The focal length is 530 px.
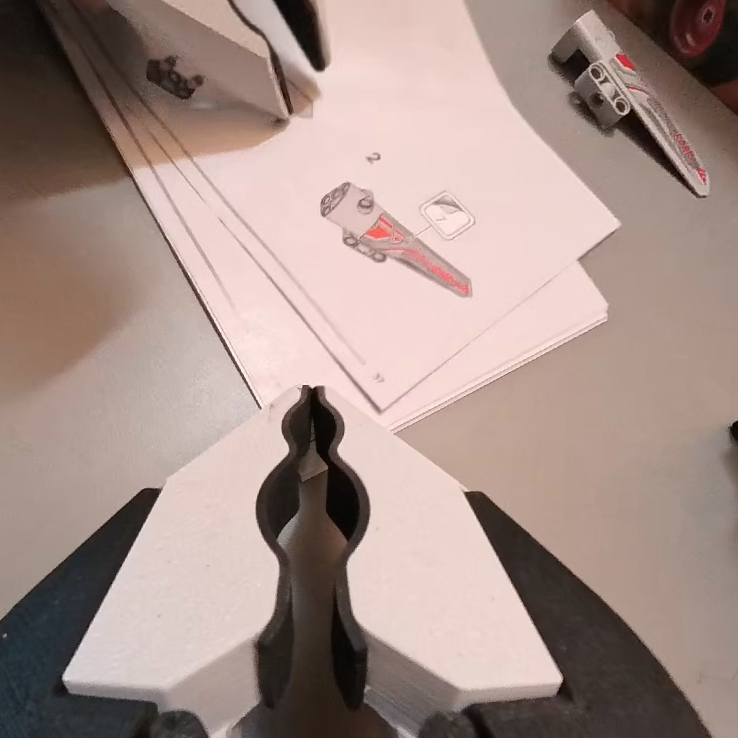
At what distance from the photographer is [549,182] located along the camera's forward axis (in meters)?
0.220

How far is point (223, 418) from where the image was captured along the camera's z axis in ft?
0.478

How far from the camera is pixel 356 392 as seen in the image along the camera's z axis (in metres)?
0.161

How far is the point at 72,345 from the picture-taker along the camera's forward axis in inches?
5.56

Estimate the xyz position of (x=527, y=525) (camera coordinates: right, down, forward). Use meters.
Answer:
(0.046, 0.049, 0.160)

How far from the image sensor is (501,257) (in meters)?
0.198

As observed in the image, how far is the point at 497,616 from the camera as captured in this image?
70mm

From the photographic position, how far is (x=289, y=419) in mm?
115

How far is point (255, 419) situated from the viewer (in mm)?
112

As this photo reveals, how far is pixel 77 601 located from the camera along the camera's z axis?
6.5cm
